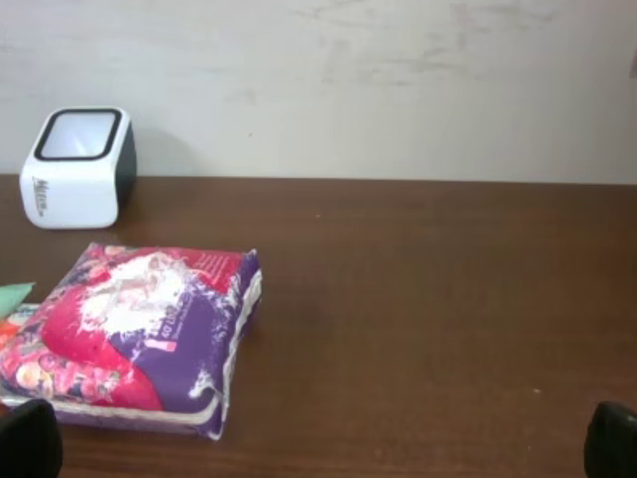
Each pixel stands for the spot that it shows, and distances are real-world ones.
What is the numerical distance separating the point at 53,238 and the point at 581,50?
22.28 inches

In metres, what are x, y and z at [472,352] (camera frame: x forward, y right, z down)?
(0.362, 0.107, 0.079)

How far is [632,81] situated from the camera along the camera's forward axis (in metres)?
0.554

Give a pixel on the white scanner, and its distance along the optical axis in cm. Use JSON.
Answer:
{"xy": [77, 145], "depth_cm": 51.5}

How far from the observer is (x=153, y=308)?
0.983 feet

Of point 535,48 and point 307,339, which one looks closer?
point 307,339

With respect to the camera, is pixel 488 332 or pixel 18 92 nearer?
pixel 488 332

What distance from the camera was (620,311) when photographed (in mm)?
405

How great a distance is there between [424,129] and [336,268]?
22.9 cm

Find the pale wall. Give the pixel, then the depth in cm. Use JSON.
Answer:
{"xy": [337, 64], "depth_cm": 55.7}

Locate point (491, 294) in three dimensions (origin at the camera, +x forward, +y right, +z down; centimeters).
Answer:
(42.4, 14.1, 4.5)

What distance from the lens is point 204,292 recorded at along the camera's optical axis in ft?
1.035

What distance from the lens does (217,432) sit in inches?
11.38

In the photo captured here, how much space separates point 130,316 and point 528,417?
0.242m

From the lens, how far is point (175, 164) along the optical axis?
0.623 metres

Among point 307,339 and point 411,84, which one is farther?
point 411,84

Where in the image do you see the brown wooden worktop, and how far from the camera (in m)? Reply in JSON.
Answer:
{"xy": [482, 337], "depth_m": 0.376}

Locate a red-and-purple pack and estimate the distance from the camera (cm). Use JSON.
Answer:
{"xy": [137, 337], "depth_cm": 28.0}

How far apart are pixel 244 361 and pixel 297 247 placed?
0.514ft

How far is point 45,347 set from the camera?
0.926 feet

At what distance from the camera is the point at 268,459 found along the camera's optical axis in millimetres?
285
